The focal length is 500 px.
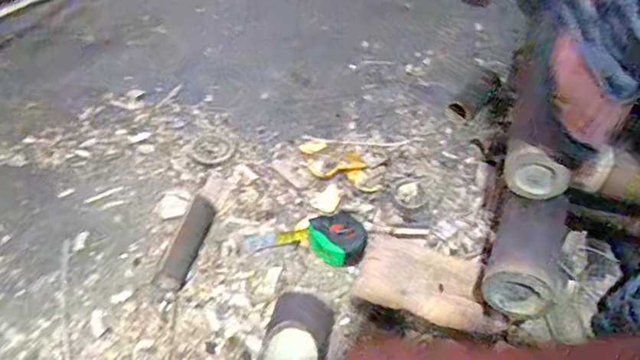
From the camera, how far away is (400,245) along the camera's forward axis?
2.287ft

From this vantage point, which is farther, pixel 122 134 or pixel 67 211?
pixel 122 134

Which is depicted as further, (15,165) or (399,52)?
(399,52)

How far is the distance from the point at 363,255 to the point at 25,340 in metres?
0.451

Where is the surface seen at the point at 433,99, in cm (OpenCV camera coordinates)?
(21.7, -15.3, 95.4)

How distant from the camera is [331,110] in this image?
92.6 cm

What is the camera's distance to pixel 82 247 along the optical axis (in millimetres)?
716

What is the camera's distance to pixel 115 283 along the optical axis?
0.684m

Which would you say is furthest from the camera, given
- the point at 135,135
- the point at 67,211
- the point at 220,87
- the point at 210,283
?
the point at 220,87

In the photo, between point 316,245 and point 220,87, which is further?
point 220,87

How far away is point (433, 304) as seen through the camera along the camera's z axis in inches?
25.45

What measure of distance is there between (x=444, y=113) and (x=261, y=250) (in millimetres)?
437

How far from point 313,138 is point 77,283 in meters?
0.432

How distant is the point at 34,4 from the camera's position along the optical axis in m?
1.070

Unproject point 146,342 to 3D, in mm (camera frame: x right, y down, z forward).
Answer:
(-217, 204, 626)

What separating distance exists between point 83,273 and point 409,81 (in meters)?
0.678

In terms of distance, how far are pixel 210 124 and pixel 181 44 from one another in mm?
285

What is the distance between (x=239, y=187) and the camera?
796 mm

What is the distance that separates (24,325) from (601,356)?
714mm

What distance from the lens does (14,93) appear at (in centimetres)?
92.4

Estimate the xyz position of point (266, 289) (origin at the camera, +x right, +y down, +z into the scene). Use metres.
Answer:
(-0.073, 0.149, 0.680)

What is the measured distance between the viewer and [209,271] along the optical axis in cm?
69.9

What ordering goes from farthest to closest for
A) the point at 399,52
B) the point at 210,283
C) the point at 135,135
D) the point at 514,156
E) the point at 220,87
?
the point at 399,52
the point at 220,87
the point at 135,135
the point at 210,283
the point at 514,156
